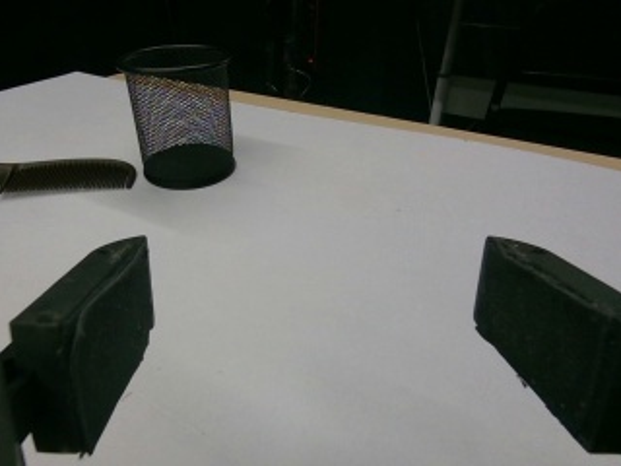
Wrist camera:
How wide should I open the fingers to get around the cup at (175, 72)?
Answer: That'd be about 8 cm.
